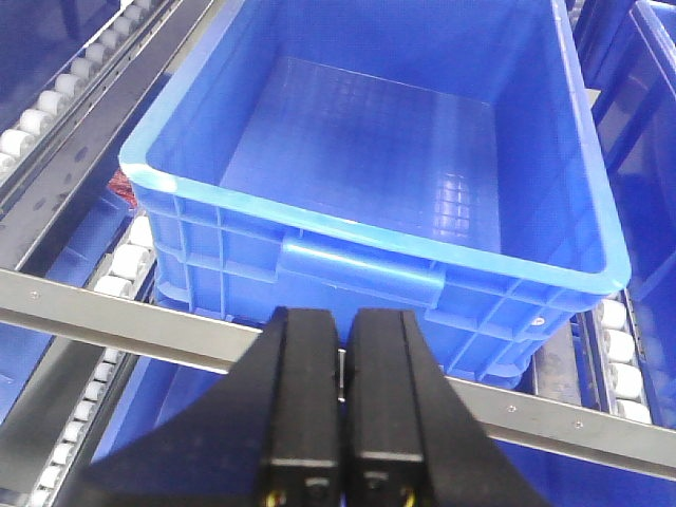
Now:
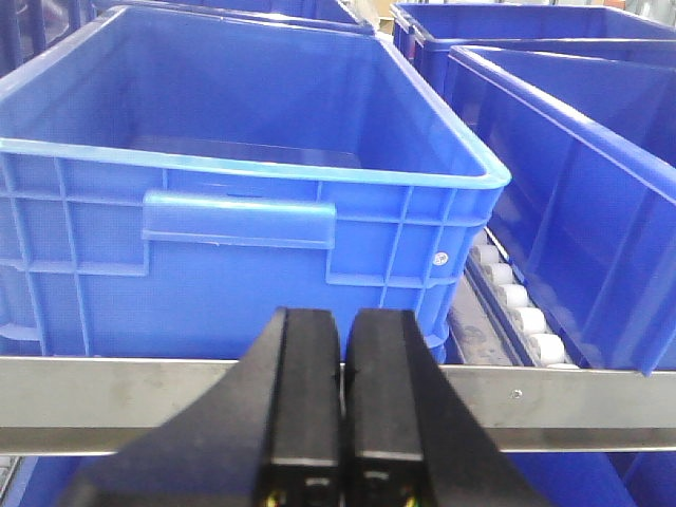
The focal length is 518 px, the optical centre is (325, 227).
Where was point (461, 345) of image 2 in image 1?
[537, 374]
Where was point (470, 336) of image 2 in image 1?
[550, 365]
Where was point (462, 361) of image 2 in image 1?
[533, 391]
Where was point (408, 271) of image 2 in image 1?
[503, 322]
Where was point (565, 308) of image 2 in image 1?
[656, 352]
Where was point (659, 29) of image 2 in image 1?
out of view
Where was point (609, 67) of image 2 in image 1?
out of view
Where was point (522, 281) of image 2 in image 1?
[626, 299]
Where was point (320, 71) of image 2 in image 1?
[477, 15]
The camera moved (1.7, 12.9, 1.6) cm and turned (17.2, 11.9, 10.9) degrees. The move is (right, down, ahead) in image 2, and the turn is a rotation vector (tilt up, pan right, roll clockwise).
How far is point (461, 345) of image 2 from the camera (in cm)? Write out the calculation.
Same point in image 1: (537, 374)
Lens distortion: small
Corrected for the turn = (537, 374) rotated by (-17.2, -11.9, -10.9) degrees = (478, 507)
Disparity in y = 507 - 345 = 162 px
Pixels from centre = 507 - 227 = 280 px
Depth = (focal length × move down - pixels from centre × move ahead) / disparity = (518 × 12.9 - 280 × 1.6) / 162 = (6682.2 - 448) / 162 = 6234.2 / 162 = 38.5 cm
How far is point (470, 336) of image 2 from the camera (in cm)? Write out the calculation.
Same point in image 1: (550, 365)
Lens distortion: small
Corrected for the turn = (550, 365) rotated by (-17.2, -11.9, -10.9) degrees = (487, 493)
Disparity in y = 493 - 336 = 157 px
Pixels from centre = 493 - 227 = 266 px
Depth = (focal length × move down - pixels from centre × move ahead) / disparity = (518 × 12.9 - 266 × 1.6) / 157 = (6682.2 - 425.6) / 157 = 6256.6 / 157 = 39.9 cm
